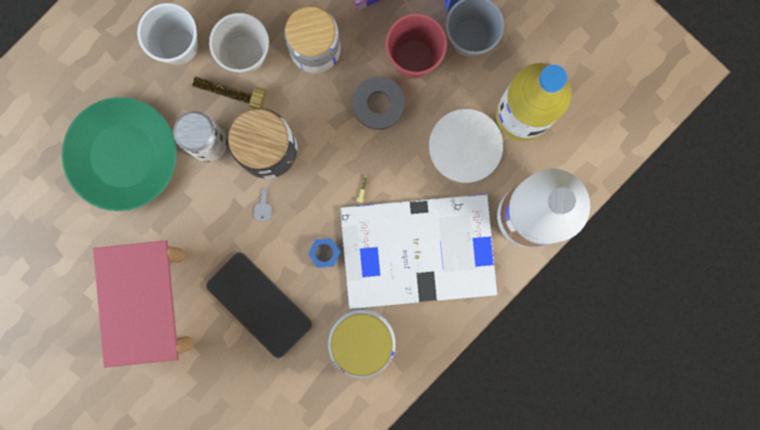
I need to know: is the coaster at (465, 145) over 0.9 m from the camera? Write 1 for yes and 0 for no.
1
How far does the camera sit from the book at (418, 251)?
1.67 m
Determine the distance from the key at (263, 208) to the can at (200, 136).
0.17 m
